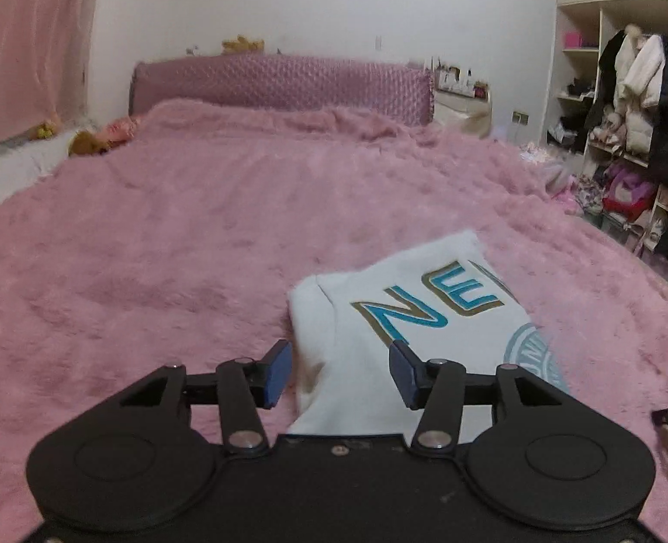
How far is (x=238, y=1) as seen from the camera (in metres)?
1.571

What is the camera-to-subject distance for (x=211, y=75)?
1652mm

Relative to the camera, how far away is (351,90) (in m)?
1.788

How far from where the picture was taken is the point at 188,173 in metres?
0.786

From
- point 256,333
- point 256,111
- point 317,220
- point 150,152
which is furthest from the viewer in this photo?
point 256,111

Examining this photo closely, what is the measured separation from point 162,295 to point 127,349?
8.9 centimetres

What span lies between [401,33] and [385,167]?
1.560 m

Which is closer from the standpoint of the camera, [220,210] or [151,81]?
[220,210]

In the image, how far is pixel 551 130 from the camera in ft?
6.875

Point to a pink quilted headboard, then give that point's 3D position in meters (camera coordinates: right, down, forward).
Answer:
[282, 88], at (-0.320, -1.112, 1.732)

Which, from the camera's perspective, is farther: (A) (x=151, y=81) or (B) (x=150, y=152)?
(A) (x=151, y=81)

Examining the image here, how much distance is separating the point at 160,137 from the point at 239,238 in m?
1.267

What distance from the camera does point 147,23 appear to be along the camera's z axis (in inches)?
57.81

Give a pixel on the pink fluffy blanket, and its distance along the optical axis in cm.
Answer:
[160,246], 43.7 cm

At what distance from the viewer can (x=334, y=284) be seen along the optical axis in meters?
0.360

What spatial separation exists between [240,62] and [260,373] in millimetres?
2132

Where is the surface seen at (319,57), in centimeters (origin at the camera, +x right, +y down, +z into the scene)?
(-10.5, -138.3, 176.5)

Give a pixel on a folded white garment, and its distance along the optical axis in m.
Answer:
(412, 328), 0.294 m

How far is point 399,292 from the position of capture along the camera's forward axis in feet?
1.122

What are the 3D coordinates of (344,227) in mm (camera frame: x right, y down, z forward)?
(17, -76, 553)
